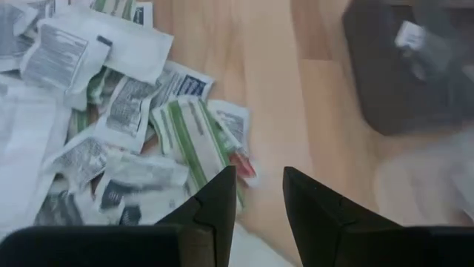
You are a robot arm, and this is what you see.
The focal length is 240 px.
Input: Would the tool's pointing direction hit within 4 centimetres of the white packet seen at column 122, row 124? Write 1 for yes and 0 for no.
Output: 0
Input: How far ahead, along the approach direction, is the white packet seen at column 122, row 124 from the gripper fingers? I need it in cm.
Output: 4.6 centimetres.
